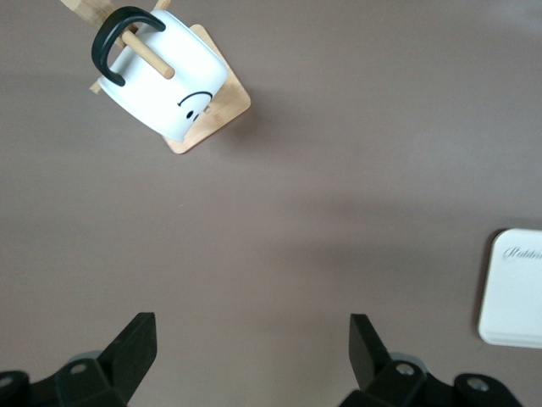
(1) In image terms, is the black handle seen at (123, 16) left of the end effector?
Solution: Yes
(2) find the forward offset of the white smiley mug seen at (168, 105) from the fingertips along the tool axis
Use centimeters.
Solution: 14.3 centimeters
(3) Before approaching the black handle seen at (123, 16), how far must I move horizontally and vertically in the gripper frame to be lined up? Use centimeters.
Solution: Left by 10.4 centimeters; up by 19.9 centimeters
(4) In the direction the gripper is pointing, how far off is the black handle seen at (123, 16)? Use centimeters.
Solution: 10.1 centimeters
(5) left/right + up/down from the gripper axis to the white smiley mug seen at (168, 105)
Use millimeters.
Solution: Left by 85 millimeters; up by 142 millimeters
